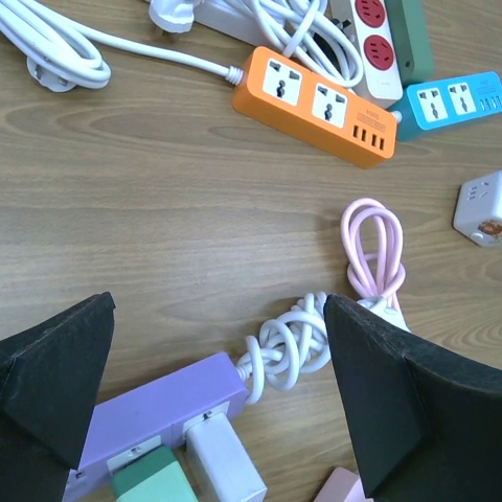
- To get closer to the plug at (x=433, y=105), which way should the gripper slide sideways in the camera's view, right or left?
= right
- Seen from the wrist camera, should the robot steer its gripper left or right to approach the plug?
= right
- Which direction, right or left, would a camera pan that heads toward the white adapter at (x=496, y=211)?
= right
